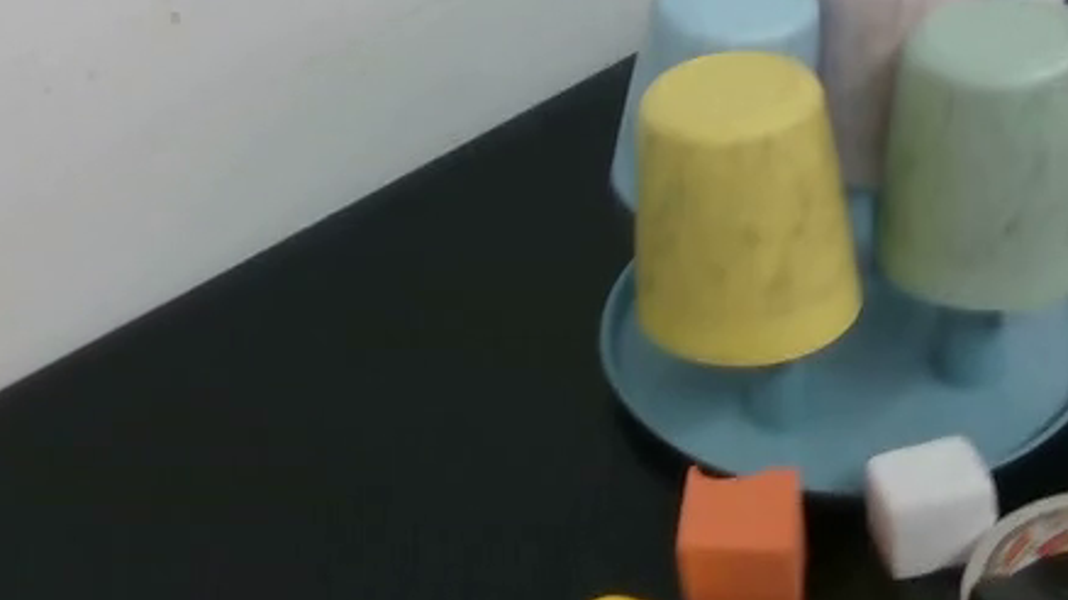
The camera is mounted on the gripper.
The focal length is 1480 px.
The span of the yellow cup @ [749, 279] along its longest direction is 10.6 cm.
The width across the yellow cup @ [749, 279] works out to 6.9 cm.
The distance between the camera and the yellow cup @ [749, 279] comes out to 49.7 cm.
